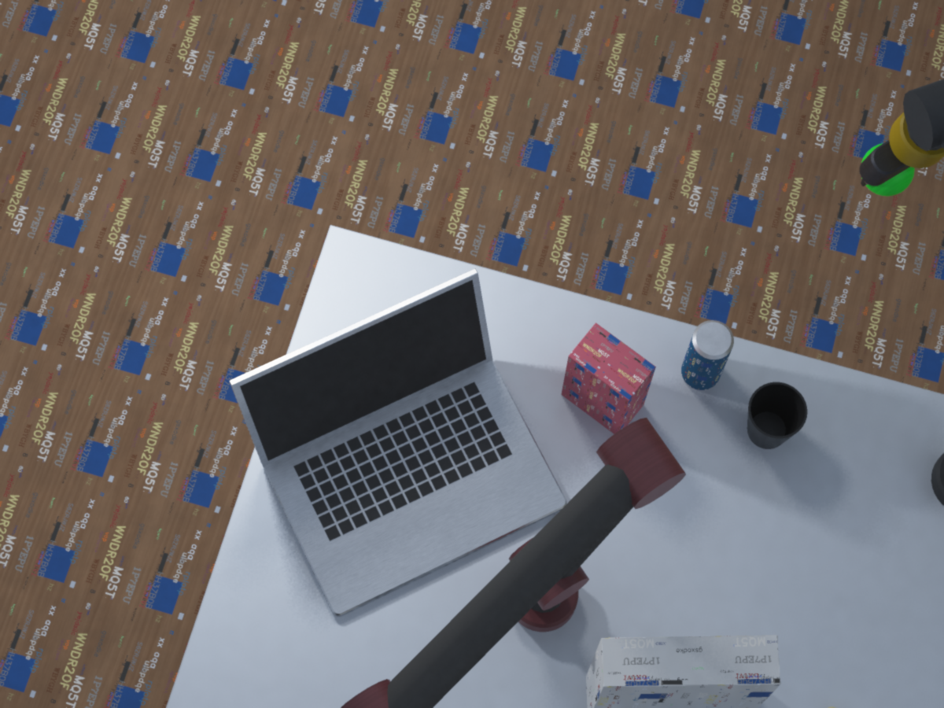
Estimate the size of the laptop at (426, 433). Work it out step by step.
Physical size ≈ 33.4 cm
Opposite edges: (279, 501), (511, 395)
Apparent size = √((511 - 279)² + (501 - 395)²) = 255 px
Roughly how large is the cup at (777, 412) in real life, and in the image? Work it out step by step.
Physical size ≈ 8.3 cm
Opposite edges: (777, 382), (777, 446)
Apparent size = 446 - 382 = 64 px
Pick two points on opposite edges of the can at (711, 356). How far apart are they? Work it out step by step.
Physical size ≈ 5.1 cm
Opposite edges: (688, 347), (725, 362)
Apparent size = √((725 - 688)² + (362 - 347)²) = 40 px
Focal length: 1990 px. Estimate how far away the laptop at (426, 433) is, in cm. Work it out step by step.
Depth = focal length × physical size / apparent size = 1990 × 33.4 / 255 = 260.7 cm
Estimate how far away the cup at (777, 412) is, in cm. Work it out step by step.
Depth = focal length × physical size / apparent size = 1990 × 8.3 / 64 = 258.1 cm
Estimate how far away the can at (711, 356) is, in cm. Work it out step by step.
Depth = focal length × physical size / apparent size = 1990 × 5.1 / 40 = 253.7 cm
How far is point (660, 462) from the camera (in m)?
2.12
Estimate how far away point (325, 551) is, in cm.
254.9
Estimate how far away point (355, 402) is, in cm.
256.5
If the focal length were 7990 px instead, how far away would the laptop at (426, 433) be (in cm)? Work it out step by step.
Depth = focal length × physical size / apparent size = 7990 × 33.4 / 255 = 1046.5 cm
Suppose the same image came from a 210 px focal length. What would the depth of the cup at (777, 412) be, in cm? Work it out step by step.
Depth = focal length × physical size / apparent size = 210 × 8.3 / 64 = 27.2 cm
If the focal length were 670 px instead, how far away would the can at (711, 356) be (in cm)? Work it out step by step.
Depth = focal length × physical size / apparent size = 670 × 5.1 / 40 = 85.4 cm
